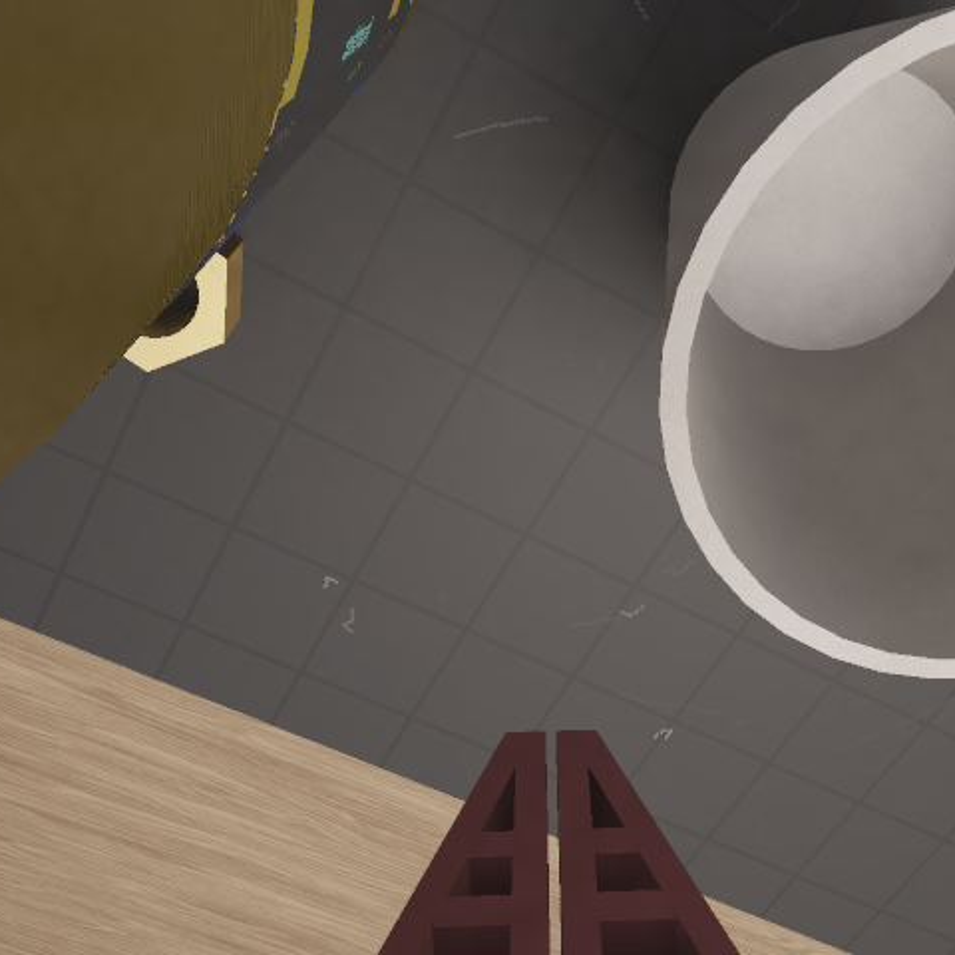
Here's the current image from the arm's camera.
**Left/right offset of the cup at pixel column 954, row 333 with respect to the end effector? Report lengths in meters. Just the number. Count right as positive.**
0.073

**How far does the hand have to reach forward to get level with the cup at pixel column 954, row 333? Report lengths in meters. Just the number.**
0.114

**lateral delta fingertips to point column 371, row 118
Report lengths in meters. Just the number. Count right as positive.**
-0.029

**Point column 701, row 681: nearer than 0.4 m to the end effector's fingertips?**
yes

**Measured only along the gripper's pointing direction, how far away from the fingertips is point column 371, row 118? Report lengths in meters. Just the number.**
0.129

